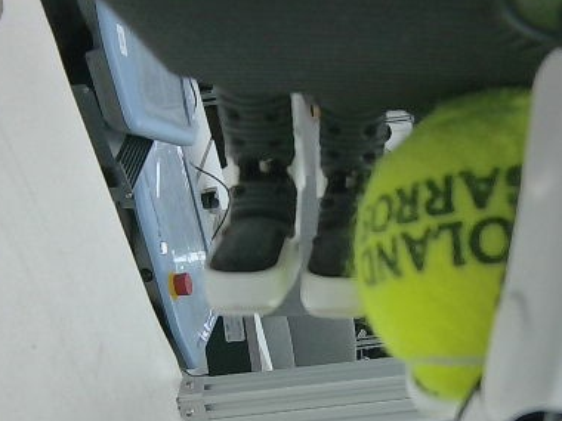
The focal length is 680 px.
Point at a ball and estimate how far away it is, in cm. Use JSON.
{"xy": [435, 216], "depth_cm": 9.8}
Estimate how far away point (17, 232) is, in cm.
41.6
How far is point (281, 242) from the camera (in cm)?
16.4
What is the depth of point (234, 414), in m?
0.676
